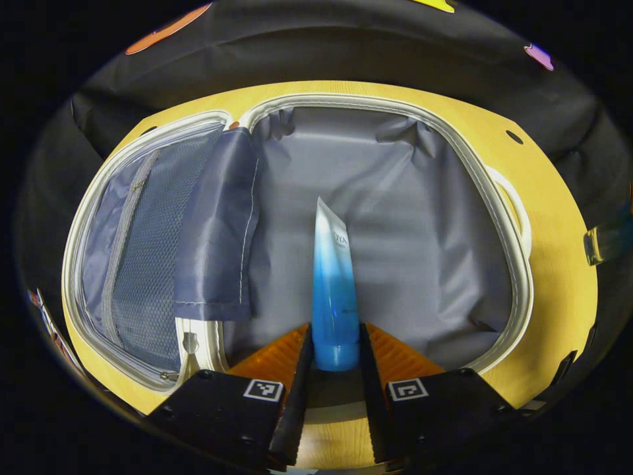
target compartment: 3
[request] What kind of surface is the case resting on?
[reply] A yellowish, wood-look surface.
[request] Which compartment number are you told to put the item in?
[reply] Compartment 3
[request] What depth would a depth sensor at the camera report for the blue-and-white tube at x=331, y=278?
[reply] Roughly 5.2 inches.
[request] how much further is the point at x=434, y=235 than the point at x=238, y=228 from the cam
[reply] Roughly 1.4 inches.
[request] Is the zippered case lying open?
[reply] Yes, the case is open.
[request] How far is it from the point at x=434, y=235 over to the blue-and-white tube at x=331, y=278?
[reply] Roughly 4.5 inches.
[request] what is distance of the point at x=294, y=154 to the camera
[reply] Roughly 8.1 inches.
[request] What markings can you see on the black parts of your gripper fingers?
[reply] Each one has a square black-and-white marker on it.
